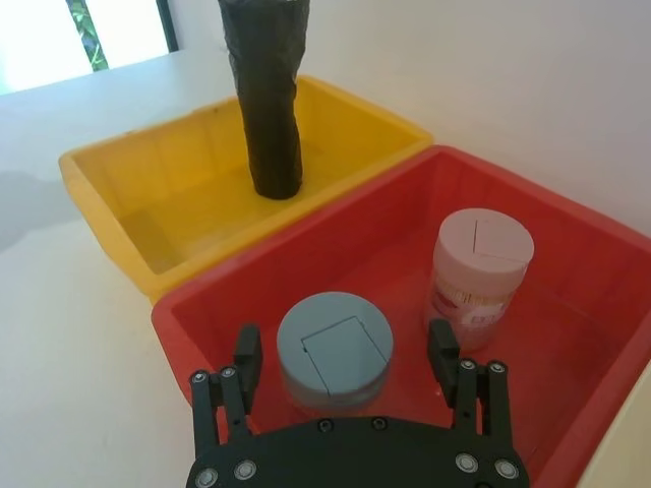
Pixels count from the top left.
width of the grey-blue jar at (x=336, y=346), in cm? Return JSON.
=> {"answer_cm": 4.8}
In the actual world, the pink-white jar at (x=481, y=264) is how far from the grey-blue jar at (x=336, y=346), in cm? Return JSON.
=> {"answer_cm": 8.9}
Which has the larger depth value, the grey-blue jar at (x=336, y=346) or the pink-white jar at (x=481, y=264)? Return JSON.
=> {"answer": "pink-white jar"}
